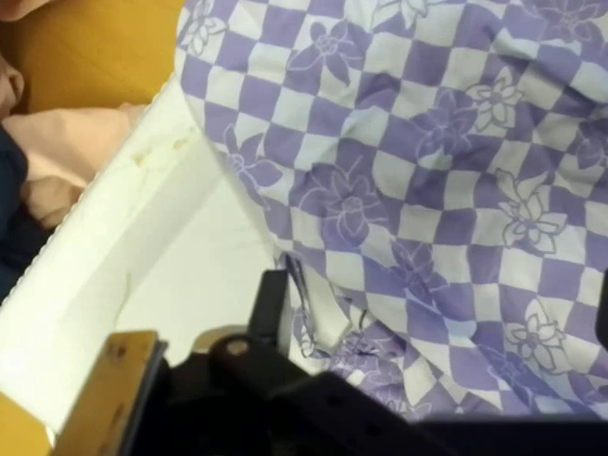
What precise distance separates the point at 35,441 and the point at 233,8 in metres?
0.376

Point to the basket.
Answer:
(183, 260)

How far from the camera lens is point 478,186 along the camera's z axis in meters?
0.225

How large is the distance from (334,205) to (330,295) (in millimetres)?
45

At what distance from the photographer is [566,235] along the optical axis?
22.0 cm

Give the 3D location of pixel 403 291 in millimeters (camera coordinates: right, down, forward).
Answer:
(40, 26, 229)

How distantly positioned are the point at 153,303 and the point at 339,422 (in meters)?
0.196

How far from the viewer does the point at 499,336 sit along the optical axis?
0.228 m

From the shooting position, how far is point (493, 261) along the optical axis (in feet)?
0.740

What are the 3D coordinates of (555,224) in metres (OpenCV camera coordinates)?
(0.100, -0.001, 0.221)

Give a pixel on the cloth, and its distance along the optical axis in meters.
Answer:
(471,143), 0.217 meters

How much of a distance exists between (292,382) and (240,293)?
0.167 meters

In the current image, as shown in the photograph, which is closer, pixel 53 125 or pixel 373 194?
pixel 373 194

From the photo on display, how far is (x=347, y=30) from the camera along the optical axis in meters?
0.226

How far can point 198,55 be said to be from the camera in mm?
239

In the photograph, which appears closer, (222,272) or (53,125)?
(222,272)

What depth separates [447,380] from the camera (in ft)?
0.759

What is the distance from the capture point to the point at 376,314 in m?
0.231
